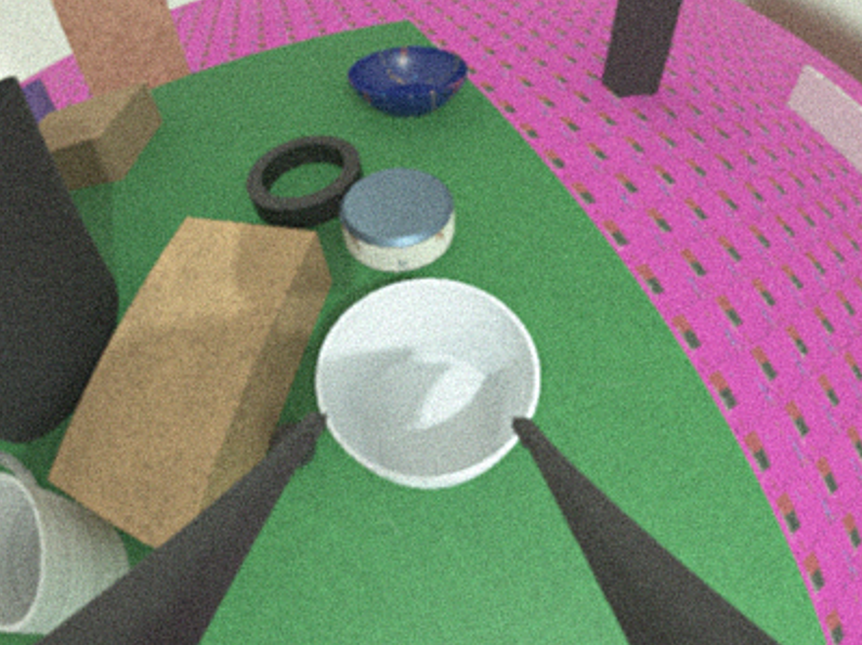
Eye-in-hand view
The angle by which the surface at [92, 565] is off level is 89 deg.
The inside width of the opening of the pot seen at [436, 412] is 10 cm.
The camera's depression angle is 58 deg.
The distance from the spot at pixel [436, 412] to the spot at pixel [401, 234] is 12 cm.
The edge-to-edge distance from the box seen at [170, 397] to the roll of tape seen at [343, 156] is 5 cm.
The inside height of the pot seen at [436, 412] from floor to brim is 6 cm.
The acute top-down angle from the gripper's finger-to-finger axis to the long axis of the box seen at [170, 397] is 78 deg.
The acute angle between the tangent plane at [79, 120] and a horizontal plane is 0 deg.
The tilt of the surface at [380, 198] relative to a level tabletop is 0 deg.
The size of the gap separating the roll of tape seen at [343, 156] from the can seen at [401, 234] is 1 cm.
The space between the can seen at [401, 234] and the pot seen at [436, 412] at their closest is 6 cm.
